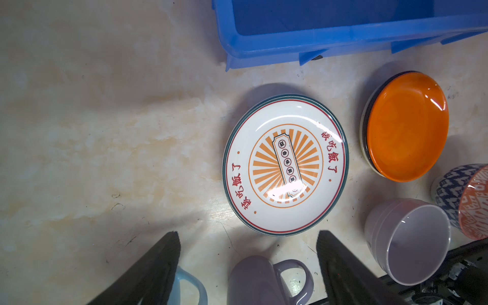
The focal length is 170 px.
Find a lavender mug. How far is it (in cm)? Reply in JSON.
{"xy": [256, 285], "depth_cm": 21.4}
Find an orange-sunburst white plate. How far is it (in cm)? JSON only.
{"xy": [285, 166], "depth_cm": 25.1}
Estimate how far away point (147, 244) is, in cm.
22.5
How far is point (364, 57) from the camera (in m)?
0.259
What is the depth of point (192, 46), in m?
0.208
